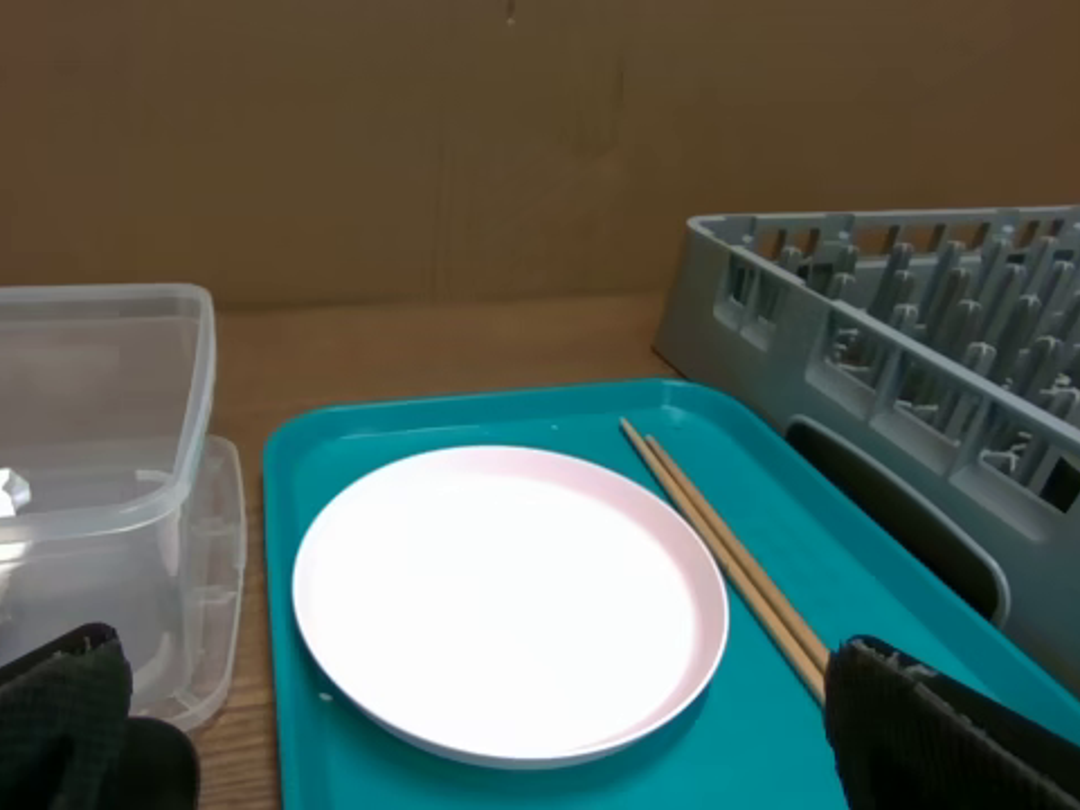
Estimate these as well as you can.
If this picture were projected onto a translucent screen, which side would the teal tray seen at (741, 754) be on for someone watching from behind it: right or left? Format: JSON
Answer: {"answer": "left"}
If the robot turned its wrist camera as little as possible so that the teal tray seen at (741, 754) just slipped out of view, would it turn left or right? Format: JSON
Answer: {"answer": "left"}
